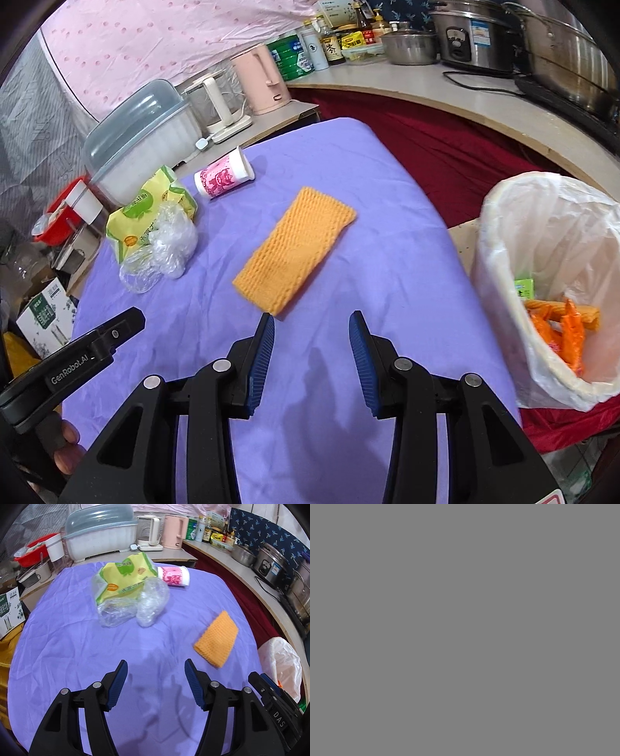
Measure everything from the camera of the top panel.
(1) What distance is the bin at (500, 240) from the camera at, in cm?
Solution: About 14.4 cm
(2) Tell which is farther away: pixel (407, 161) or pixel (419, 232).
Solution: Pixel (407, 161)
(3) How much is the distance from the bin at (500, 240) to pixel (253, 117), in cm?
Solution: About 80.2 cm
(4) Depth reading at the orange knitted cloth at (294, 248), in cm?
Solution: About 22.9 cm
